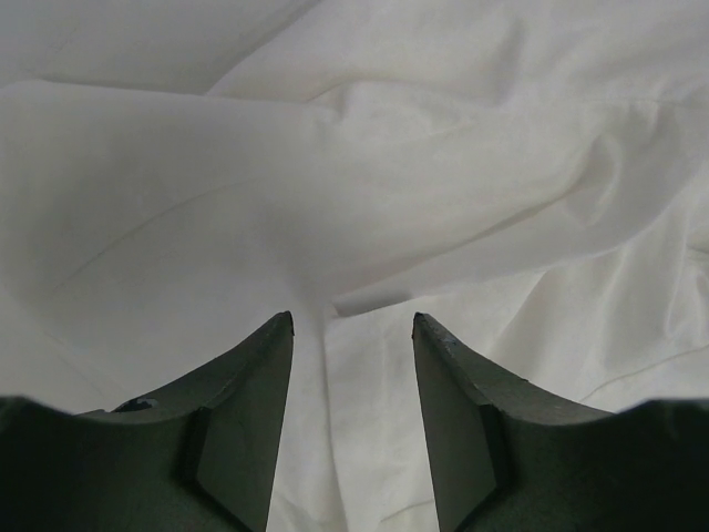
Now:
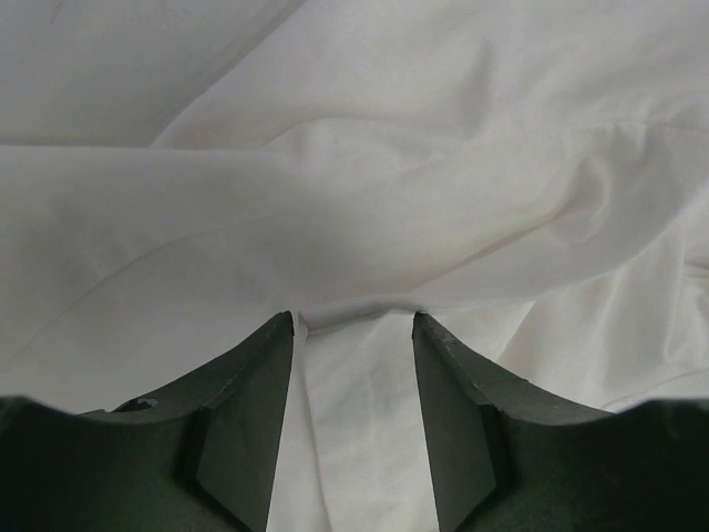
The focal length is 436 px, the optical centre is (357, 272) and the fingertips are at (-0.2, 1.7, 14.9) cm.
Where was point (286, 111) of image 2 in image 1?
[331, 72]
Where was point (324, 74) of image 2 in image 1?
[368, 40]
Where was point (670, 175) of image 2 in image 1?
[678, 153]
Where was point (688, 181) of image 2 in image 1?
[695, 158]
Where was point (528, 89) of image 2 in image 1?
[553, 64]
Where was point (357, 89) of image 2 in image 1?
[397, 55]
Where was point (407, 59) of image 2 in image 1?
[444, 30]
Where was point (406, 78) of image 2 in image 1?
[442, 47]
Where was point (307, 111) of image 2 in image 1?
[350, 72]
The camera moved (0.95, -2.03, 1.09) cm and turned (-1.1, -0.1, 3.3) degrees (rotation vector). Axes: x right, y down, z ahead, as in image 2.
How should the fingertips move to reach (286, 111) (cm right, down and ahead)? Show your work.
In image 1: (331, 72)
Lens distortion: small
Without the rotation = (331, 72) rotated by (1.1, 0.1, -3.3) degrees = (320, 64)
Parallax in y = 64 - 111 = -47 px
Pixels from centre = 64 - 272 = -208 px
Depth = (focal length * move down - pixels from centre * move ahead) / parallax = (436 * (-2.03) - (-208) * 1.09) / (-47) = (-885.08 - (-226.72)) / (-47) = -658.36 / (-47) = 14.0 cm
Right of the camera = (x - centre x) * depth / focal length = (286 - 357) * 14.0 / 436 = -2.3 cm
Down from the camera = (y - centre y) * depth / focal length = (111 - 272) * 14.0 / 436 = -5.2 cm
From the fingertips = (right, down, depth) - fingertips = (-2.3, -5.2, 14.0) - (-0.2, 1.7, 14.9) = (-2.1, -6.9, -0.9) cm
Between the fingers? no
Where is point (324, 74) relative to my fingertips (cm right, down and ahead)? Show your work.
In image 1: (368, 40)
Lens distortion: small
Without the rotation = (368, 40) rotated by (1.1, 0.1, -3.3) degrees = (355, 29)
Parallax in y = 29 - 74 = -45 px
Pixels from centre = 29 - 272 = -243 px
Depth = (focal length * move down - pixels from centre * move ahead) / parallax = (436 * (-2.03) - (-243) * 1.09) / (-45) = (-885.08 - (-264.87)) / (-45) = -620.21 / (-45) = 13.8 cm
Right of the camera = (x - centre x) * depth / focal length = (324 - 357) * 13.8 / 436 = -1.0 cm
Down from the camera = (y - centre y) * depth / focal length = (74 - 272) * 13.8 / 436 = -6.3 cm
From the fingertips = (right, down, depth) - fingertips = (-1.0, -6.3, 13.8) - (-0.2, 1.7, 14.9) = (-0.8, -8.0, -1.1) cm
Between the fingers? no
